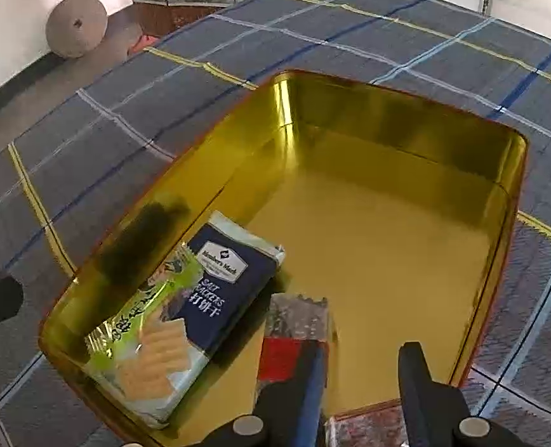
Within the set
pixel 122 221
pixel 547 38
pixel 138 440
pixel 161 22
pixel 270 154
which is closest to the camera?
pixel 138 440

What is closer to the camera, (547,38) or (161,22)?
(547,38)

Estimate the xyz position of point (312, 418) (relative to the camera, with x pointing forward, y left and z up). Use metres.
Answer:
(0.084, -0.007, -0.046)

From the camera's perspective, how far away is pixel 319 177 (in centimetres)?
25.8

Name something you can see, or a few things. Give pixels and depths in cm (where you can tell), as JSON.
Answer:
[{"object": "red band", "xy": [280, 359]}, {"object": "gold tin", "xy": [398, 139], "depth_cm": 25.3}, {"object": "small red-brown packet", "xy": [366, 439], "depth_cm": 11.1}, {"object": "blue cracker pack", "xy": [226, 279], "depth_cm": 19.8}, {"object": "green stick pack", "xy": [137, 316], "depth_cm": 17.6}]

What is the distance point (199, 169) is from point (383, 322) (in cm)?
13.9

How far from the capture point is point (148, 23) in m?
1.939

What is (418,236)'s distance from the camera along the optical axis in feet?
0.705

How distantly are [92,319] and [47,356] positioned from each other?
0.130 feet

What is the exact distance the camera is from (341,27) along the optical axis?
16.67 inches

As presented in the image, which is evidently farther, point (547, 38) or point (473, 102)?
point (547, 38)

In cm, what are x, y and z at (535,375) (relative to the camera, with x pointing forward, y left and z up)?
(15.0, -12.5, -7.5)

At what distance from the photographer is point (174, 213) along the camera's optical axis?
23.0 cm

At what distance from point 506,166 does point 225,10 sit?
0.482 metres

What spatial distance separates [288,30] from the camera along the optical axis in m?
0.434

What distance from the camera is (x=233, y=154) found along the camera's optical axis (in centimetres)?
25.7

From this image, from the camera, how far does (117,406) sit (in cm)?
16.6

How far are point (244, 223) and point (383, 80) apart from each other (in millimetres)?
196
